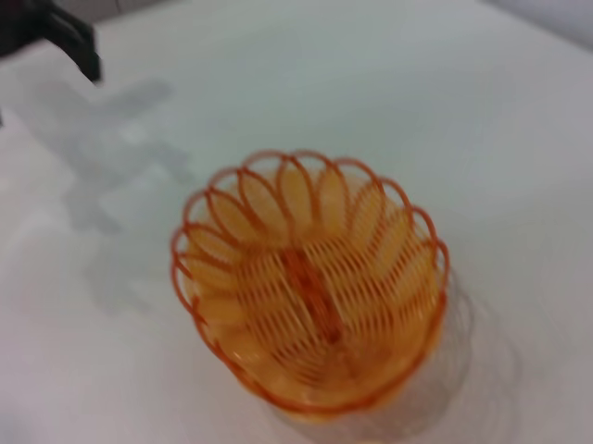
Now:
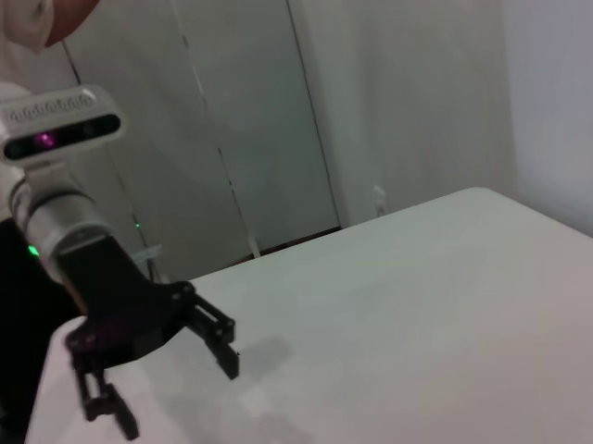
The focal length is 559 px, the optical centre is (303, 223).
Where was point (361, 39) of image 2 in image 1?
out of view
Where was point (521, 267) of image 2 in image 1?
[386, 14]
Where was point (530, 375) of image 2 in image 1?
[379, 99]
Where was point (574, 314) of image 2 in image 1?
[426, 50]
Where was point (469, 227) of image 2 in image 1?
out of view
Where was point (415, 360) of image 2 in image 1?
[279, 95]
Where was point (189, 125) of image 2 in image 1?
out of view
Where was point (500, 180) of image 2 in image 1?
out of view
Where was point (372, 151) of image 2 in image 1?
out of view
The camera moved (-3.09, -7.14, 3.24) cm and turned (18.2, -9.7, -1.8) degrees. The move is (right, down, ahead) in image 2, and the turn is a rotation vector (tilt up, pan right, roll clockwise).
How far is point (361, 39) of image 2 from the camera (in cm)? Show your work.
Match in image 1: out of view, so can't triangulate
Depth: about 120.3 cm
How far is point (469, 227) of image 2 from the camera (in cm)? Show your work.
Match in image 1: out of view, so can't triangulate
Depth: about 71.1 cm
